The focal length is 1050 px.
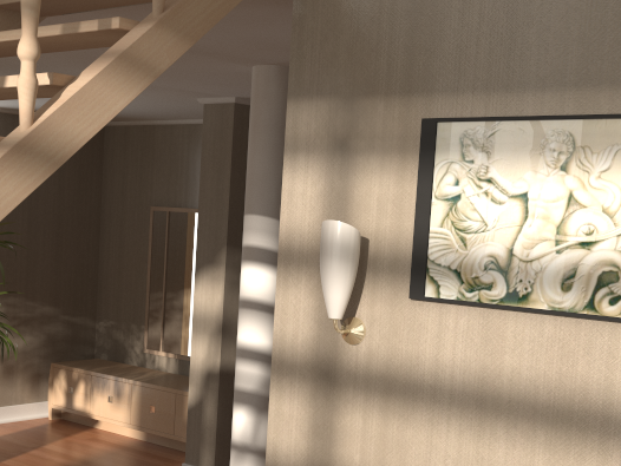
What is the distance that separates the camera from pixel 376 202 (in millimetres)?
2989

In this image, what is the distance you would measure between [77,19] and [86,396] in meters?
4.49

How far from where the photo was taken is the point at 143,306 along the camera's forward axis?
325 inches

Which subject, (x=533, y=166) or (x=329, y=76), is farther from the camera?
(x=329, y=76)

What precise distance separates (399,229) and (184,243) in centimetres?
519

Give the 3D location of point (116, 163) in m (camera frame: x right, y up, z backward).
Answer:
(-1.58, 0.57, -8.48)

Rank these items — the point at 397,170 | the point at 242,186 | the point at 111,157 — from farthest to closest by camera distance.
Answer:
the point at 111,157 > the point at 242,186 > the point at 397,170

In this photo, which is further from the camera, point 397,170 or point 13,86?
point 397,170

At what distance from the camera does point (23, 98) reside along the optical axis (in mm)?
2436

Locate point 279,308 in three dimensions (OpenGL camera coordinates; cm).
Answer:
(-10, -23, -319)

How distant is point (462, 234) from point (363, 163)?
1.25 feet

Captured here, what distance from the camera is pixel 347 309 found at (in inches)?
120

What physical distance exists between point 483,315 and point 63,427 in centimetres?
570

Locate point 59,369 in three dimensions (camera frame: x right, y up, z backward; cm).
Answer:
(-196, -107, -801)

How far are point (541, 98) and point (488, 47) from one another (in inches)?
8.1

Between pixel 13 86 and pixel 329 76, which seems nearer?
pixel 13 86

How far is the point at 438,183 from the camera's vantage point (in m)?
2.86

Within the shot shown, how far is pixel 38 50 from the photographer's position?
8.01 feet

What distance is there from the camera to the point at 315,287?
311cm

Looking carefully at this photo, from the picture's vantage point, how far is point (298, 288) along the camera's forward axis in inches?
124

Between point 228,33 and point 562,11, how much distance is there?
1697mm

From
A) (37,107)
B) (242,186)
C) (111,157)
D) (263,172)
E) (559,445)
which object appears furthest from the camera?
(111,157)

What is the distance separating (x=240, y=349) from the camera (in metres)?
4.94
